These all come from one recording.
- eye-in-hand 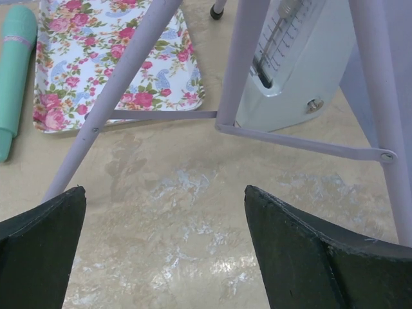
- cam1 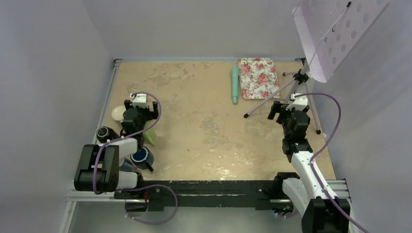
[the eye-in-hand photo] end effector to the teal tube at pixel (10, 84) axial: 22 centimetres
